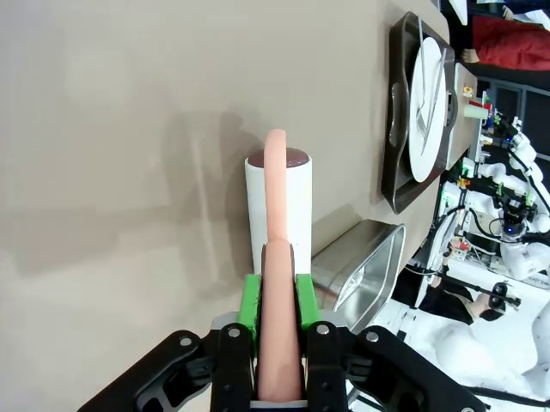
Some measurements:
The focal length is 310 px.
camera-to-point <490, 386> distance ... 56.3 centimeters.
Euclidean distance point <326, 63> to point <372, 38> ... 10.8 centimeters.
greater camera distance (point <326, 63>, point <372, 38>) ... Point <372, 38>.
